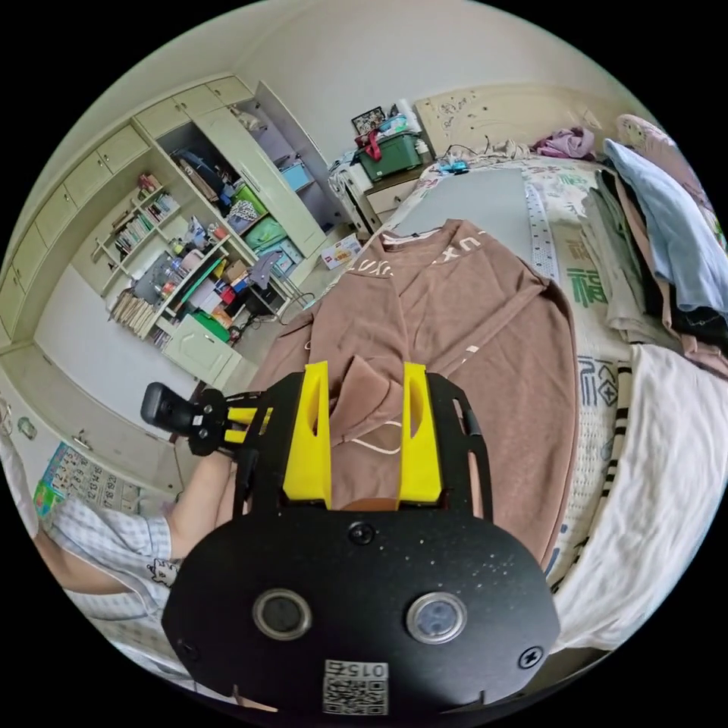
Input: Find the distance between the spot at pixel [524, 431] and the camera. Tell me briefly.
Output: 7.9 inches.
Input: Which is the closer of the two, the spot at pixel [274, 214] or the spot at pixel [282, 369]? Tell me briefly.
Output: The spot at pixel [282, 369] is in front.
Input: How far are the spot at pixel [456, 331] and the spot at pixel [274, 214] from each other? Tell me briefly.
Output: Estimated: 98.9 inches.
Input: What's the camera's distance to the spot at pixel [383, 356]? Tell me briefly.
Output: 14.4 inches, roughly.
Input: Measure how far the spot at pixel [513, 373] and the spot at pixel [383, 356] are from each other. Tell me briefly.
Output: About 8.3 inches.
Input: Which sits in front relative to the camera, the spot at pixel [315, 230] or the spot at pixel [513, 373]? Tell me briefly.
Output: The spot at pixel [513, 373] is closer to the camera.
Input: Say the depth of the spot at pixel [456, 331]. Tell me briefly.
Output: I'd say 12.7 inches.
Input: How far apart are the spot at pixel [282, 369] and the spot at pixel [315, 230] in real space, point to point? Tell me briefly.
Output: I'd say 100.7 inches.
